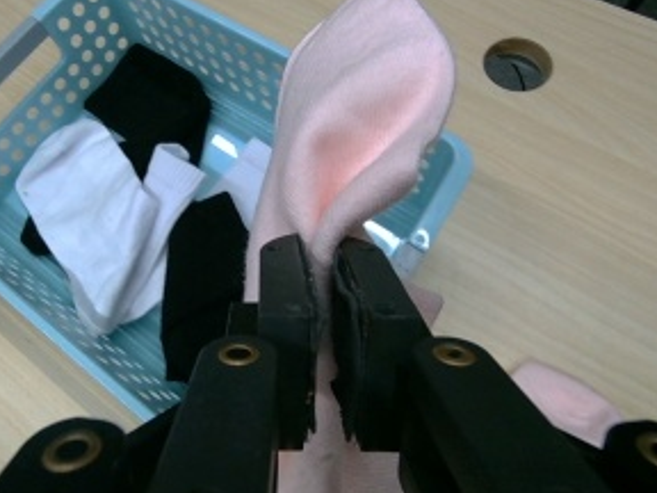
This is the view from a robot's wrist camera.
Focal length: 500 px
> what is distance of pixel (158,201) to the camera
Report lengths in m. Round it. Reply in plain English.
Close to 0.31 metres.
> how far is pixel (158,201) from pixel (99,170) in real life
Report lengths in m. Round it. Reply in plain English.
About 0.07 metres.
> What is the distance between the camera and pixel (99,170) (m)? Round it. Reply in plain English.
Roughly 0.35 metres from the viewpoint.
> How far would I have to move to get from pixel (642,206) to pixel (117,188) in a straight line (m)? Round it. Reply in plain English.
I'd say 0.35 metres.
